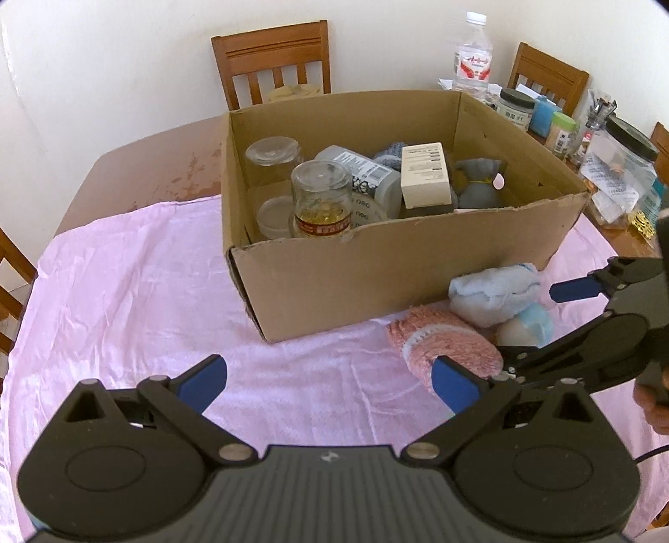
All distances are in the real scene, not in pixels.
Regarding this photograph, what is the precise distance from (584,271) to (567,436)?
0.325 meters

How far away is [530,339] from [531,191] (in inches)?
6.69

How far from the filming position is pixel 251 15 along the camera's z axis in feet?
2.523

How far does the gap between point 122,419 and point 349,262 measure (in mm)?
143

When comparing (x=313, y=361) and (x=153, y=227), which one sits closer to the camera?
(x=313, y=361)

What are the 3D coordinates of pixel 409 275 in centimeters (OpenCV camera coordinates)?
(5.0, 0.2, 21.0)

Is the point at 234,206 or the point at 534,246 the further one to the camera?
the point at 534,246

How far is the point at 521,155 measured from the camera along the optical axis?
27.6 cm

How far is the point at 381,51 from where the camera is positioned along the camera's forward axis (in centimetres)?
98.0

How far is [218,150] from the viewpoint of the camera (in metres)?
0.457

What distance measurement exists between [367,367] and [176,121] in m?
1.137

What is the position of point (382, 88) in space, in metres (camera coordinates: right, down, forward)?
(0.191, -0.719, 1.096)

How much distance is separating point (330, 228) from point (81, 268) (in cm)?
30.7

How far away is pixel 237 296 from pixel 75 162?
4.000 ft

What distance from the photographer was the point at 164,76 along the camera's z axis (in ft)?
2.710

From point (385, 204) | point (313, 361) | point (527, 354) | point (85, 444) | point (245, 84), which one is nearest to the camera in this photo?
point (85, 444)

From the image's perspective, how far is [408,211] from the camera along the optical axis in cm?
30.3

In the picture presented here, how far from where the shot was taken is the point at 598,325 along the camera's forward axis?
13.2cm

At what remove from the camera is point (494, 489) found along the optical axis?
0.140 ft

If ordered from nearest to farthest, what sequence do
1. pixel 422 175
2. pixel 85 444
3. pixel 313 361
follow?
pixel 85 444 → pixel 313 361 → pixel 422 175

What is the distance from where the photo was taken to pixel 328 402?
0.686ft

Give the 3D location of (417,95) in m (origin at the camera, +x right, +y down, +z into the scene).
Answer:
(0.098, -0.208, 0.327)

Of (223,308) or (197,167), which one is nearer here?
(223,308)
